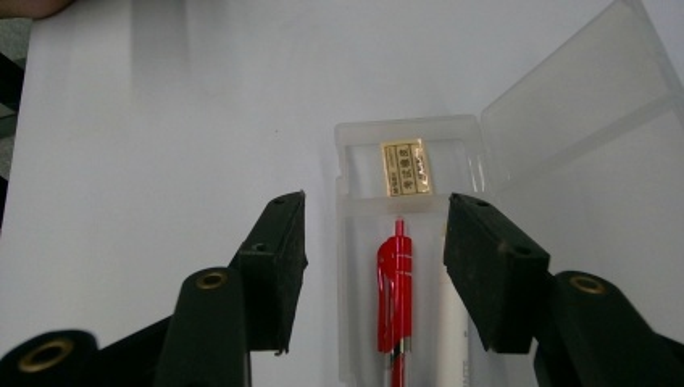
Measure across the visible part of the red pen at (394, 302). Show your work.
Actual span ≈ 1.3 cm
Edge pixels: (379, 302), (410, 302)
Span in the image = 410 − 379 = 31 px
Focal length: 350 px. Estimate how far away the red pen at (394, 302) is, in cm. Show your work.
Distance from the camera = focal length × actual span / span in the image = 350 × 1.3 / 31 = 14.7 cm
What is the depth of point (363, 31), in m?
0.230
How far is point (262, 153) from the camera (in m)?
0.199
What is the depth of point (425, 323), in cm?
15.7
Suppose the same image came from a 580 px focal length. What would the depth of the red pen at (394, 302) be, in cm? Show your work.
Distance from the camera = focal length × actual span / span in the image = 580 × 1.3 / 31 = 24.3 cm
